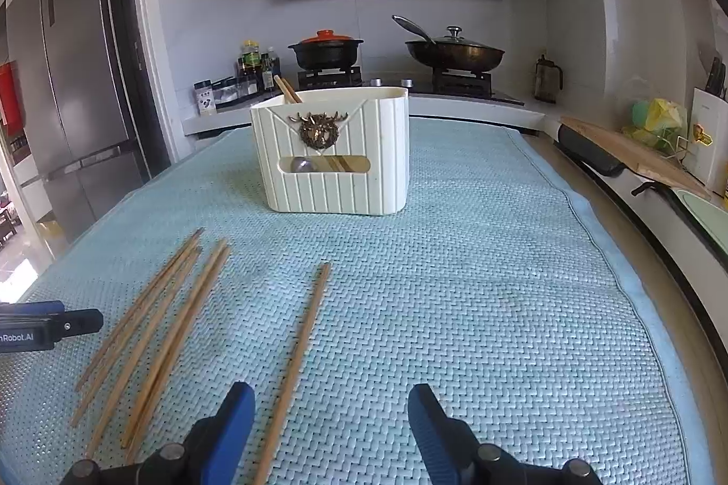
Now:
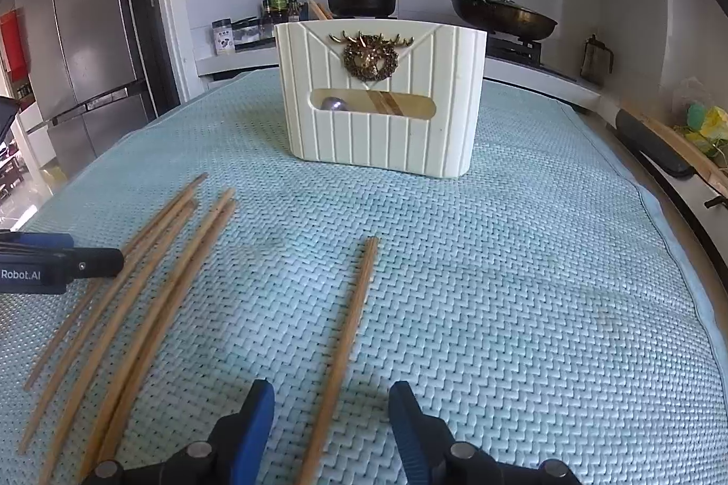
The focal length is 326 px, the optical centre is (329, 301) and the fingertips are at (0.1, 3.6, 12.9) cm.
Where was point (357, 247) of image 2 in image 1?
[316, 271]
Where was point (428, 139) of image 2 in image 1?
[367, 187]
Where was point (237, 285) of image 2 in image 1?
[235, 300]
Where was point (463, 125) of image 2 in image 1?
[392, 173]
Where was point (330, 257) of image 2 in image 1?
[298, 279]
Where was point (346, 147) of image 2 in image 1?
[308, 200]
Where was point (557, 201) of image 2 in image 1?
[480, 218]
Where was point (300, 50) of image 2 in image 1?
[269, 129]
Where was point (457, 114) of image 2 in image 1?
[386, 166]
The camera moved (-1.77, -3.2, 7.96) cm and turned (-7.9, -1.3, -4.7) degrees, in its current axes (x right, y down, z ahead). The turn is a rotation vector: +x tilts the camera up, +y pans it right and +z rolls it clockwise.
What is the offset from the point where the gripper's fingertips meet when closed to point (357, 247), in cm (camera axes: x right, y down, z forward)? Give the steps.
Same point in image 1: (316, 271)
Lens distortion: small
Corrected for the turn = (316, 271) rotated by (7.9, 1.3, 4.7) degrees = (328, 224)
Shift in x = 328 - 357 = -29 px
Pixels from centre = 328 - 329 = -1 px
Depth = (focal length * move right - pixels from centre * move ahead) / shift = (326 * (-1.77) - (-1) * 7.96) / (-29) = (-577.02 - (-7.96)) / (-29) = -569.06 / (-29) = 19.6 cm
Right of the camera = (x - centre x) * depth / focal length = (357 - 329) * 19.6 / 326 = 1.7 cm
Down from the camera = (y - centre y) * depth / focal length = (247 - 301) * 19.6 / 326 = -3.2 cm
From the fingertips = (right, down, depth) - fingertips = (1.7, -3.2, 19.6) - (0.1, 3.6, 12.9) = (1.6, -6.8, 6.7) cm
Would closing now pinch that exact spot? no
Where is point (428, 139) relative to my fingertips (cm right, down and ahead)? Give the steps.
Same point in image 1: (367, 187)
Lens distortion: too large to triangulate
Estimated depth: about 21.5 cm
Right of the camera: about 7.4 cm
Down from the camera: about -12.3 cm
From the fingertips = (right, down, depth) - fingertips = (7.4, -12.3, 21.5) - (0.1, 3.6, 12.9) = (7.3, -15.9, 8.6) cm
Would closing now pinch that exact spot? no
